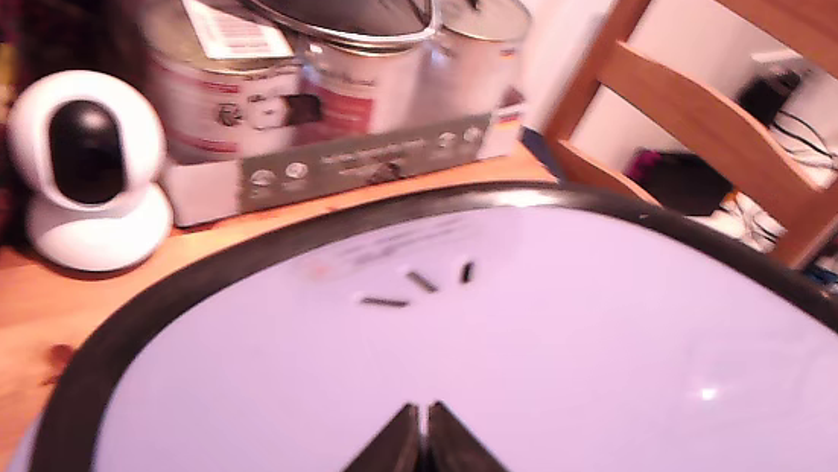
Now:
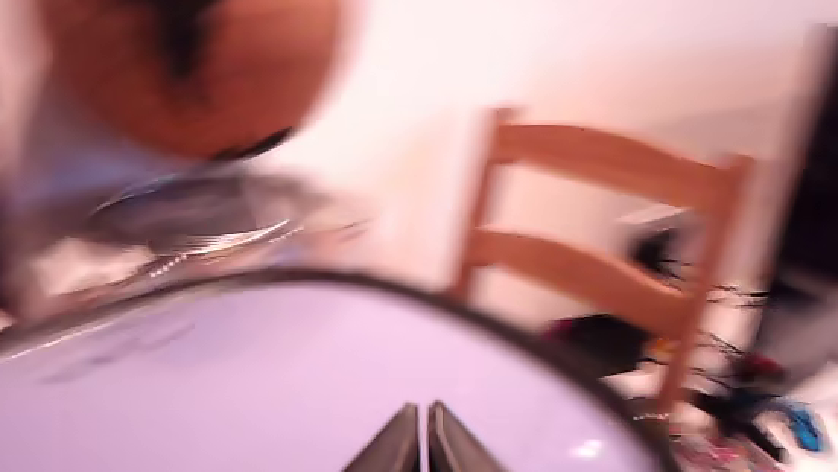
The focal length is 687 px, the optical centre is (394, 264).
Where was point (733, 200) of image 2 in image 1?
out of view
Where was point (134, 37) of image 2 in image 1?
out of view
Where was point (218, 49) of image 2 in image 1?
out of view
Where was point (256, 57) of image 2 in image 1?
out of view
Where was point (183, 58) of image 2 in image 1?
out of view
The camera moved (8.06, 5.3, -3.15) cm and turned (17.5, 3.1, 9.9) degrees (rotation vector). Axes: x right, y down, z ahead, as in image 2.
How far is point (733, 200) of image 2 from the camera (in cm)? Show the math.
In image 1: out of view, so can't triangulate
Depth ≈ 65.1 cm
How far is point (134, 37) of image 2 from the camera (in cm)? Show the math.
In image 1: out of view, so can't triangulate
Depth ≈ 46.0 cm
